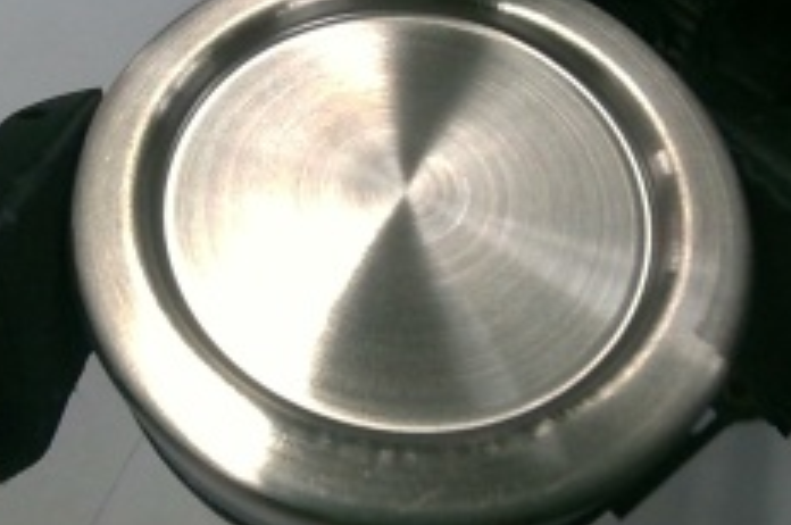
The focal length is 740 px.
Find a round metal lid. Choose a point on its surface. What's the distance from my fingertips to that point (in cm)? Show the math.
Where the fingertips would meet: at (377, 176), depth ≈ 10.8 cm
Round metal lid: at (410, 230), depth ≈ 8.0 cm
Ahead = object depth − fingertip depth = 8.0 − 10.8 = -2.8 cm
Right of the fingertips ≈ 0.2 cm
Down from the fingertips ≈ 0.7 cm
Straight-line distance = √(ahead² + right² + down²) = √((-2.8)² + 0.2² + 0.7²) = 2.9 cm
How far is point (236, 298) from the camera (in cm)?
7.6
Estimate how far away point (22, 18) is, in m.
0.301
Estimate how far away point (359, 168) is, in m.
0.083
